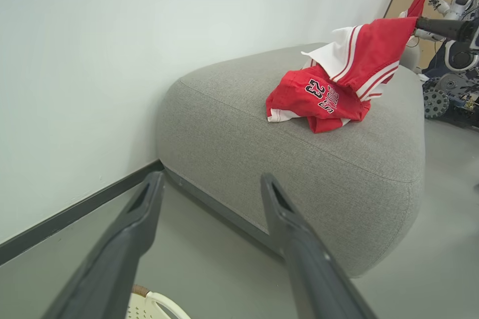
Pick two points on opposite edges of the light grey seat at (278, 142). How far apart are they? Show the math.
Actual size: about 50.6 cm
Edges: (160, 108), (422, 184)
Size in pixels = sqrt((422 - 160)^2 + (184 - 108)^2) = 273 px
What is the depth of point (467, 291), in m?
0.56
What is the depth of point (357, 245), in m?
0.39
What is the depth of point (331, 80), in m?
0.39
